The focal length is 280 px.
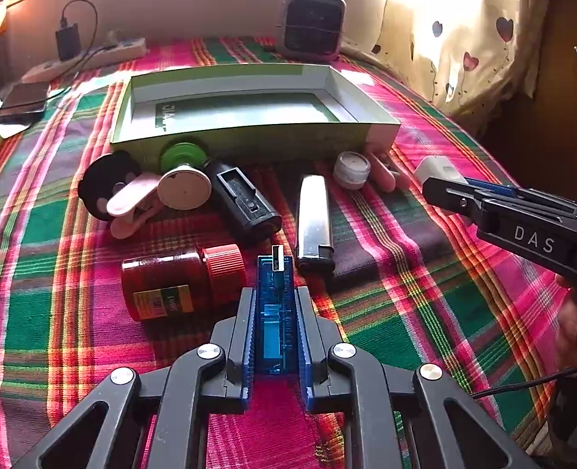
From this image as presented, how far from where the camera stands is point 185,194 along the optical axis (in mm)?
166

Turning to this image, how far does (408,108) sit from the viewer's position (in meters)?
0.364

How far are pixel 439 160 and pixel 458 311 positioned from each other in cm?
10.5

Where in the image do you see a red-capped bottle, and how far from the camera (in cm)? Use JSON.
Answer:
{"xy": [180, 282], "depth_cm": 11.4}

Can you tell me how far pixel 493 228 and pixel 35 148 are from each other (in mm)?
375

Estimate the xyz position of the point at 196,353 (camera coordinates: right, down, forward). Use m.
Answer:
(-0.026, 0.035, 0.075)

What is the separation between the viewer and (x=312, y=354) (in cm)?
7.7

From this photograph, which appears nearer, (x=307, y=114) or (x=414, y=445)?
(x=414, y=445)

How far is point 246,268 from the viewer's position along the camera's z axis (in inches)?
6.16

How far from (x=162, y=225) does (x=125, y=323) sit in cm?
6.8

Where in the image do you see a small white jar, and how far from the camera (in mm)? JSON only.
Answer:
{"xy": [351, 171], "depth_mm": 204}

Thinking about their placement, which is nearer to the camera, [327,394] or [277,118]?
[327,394]

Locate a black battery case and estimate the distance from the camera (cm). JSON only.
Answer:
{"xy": [245, 202], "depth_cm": 16.1}

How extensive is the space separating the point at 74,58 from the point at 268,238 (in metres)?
0.519

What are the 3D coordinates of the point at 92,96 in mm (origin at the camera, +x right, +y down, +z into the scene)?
(-252, -177, 268)

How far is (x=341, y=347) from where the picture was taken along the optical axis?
0.080 m

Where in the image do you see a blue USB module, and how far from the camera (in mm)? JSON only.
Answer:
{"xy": [275, 315], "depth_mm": 108}

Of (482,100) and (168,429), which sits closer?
(168,429)

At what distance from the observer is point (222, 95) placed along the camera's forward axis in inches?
11.18

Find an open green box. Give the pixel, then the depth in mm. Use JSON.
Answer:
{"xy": [245, 108], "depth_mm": 271}

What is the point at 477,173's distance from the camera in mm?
279

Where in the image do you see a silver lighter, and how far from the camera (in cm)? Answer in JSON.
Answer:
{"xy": [313, 223], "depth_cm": 17.4}

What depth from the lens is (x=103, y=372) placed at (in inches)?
4.07
